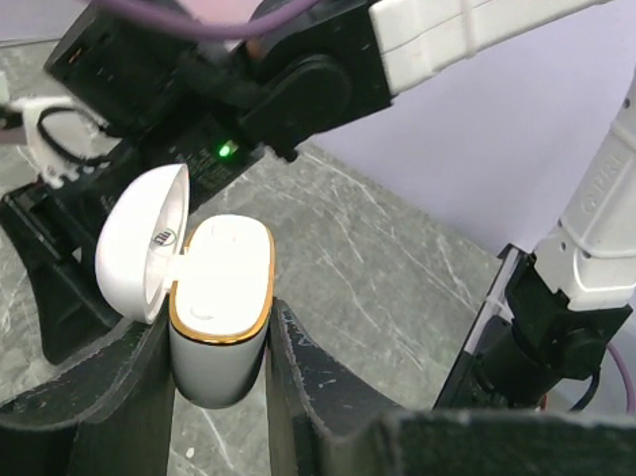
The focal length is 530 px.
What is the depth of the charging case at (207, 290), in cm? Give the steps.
Physical span ≈ 5.0 cm
Endpoints: (126, 190), (261, 356)
Apparent span = √((261 − 126)² + (356 − 190)²) = 214 px
Depth = focal length × physical span / apparent span = 530 × 5.0 / 214 = 12.4 cm
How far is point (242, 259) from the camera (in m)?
0.13
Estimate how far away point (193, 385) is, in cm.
12.1
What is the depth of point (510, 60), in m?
0.67
